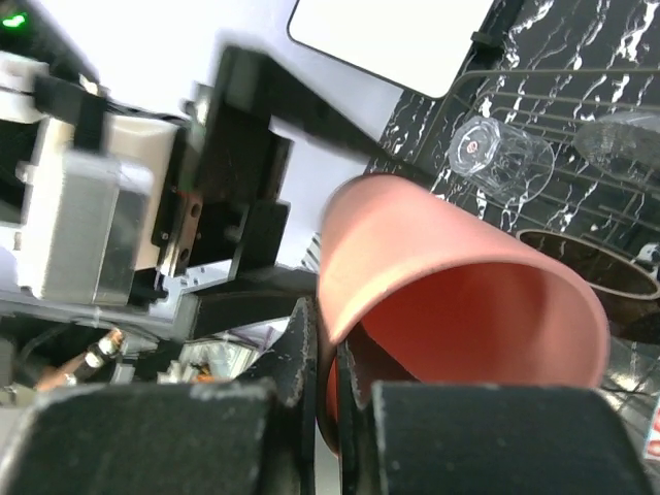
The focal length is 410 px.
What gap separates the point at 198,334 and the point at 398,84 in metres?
0.59

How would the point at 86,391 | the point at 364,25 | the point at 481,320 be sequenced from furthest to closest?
the point at 364,25
the point at 481,320
the point at 86,391

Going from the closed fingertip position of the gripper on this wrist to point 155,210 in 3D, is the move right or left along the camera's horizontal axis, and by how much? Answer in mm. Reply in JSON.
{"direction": "left", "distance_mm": 68}

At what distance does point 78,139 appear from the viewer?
102 mm

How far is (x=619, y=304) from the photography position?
10.70 inches

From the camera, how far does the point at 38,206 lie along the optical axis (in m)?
0.10

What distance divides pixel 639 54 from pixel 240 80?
0.48 meters

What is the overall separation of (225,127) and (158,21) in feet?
2.08

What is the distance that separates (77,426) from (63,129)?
9.7 cm

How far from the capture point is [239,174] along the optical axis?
0.18m

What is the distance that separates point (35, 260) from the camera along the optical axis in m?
0.10

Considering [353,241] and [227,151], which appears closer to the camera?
[353,241]

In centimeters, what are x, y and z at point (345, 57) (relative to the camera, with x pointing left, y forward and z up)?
(-1.9, 65.4, 31.7)

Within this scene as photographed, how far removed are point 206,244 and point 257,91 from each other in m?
0.07

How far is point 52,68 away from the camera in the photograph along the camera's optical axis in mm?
158

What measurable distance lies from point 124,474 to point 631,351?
1.447ft

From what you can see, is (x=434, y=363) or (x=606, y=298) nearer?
(x=434, y=363)

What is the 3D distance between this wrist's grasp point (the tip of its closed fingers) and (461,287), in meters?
0.06

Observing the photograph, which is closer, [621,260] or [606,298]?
[606,298]

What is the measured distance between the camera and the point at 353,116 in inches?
32.16

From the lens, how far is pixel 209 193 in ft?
0.54

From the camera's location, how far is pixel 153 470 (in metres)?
0.03

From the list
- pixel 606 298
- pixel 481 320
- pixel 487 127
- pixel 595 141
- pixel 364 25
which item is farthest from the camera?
pixel 364 25

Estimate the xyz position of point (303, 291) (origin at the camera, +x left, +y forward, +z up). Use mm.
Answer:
(14, 191, -19)

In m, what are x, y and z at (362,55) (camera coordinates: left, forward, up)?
(-0.046, 0.647, 0.317)

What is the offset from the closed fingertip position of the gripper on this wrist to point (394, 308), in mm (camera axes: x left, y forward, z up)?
(-28, 26, -5)

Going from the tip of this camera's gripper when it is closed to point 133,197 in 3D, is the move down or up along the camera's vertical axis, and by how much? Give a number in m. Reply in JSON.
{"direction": "up", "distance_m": 0.034}
